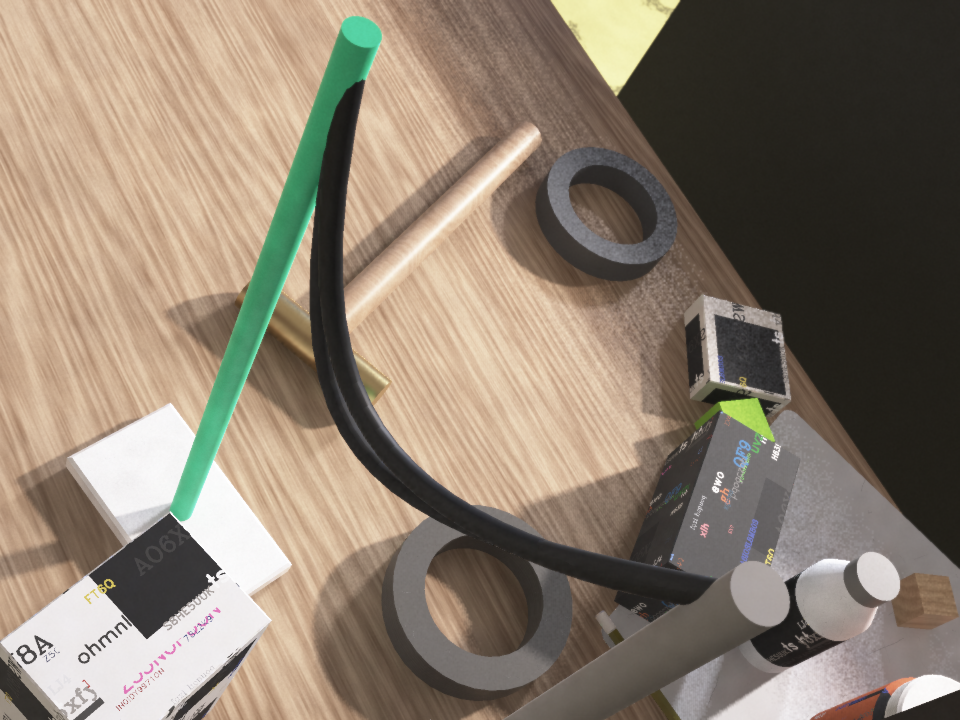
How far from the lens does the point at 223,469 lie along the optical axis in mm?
699

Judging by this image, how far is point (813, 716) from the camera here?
2.467 ft

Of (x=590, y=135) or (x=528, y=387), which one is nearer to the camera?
(x=528, y=387)

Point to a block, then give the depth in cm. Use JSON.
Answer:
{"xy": [924, 602], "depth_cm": 80.3}

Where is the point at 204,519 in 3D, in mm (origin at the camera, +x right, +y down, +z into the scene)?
(-158, 91, 664)

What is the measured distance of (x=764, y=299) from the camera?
1.416 meters

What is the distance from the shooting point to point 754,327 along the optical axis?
87.8 cm

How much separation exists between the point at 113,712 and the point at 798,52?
1064 millimetres

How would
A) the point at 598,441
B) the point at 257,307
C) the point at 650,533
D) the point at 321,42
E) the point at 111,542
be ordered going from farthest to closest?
the point at 321,42 → the point at 598,441 → the point at 650,533 → the point at 111,542 → the point at 257,307

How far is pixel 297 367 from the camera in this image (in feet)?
2.469

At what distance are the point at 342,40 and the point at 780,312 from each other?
1124mm

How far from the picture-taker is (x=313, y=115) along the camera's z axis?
383mm

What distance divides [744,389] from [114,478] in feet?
1.456

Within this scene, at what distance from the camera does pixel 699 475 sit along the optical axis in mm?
732

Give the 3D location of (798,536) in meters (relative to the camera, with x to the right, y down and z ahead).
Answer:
(0.228, 0.126, 0.830)

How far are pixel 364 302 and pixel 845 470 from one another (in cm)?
39.0

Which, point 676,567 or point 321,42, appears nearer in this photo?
point 676,567

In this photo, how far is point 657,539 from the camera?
2.412ft
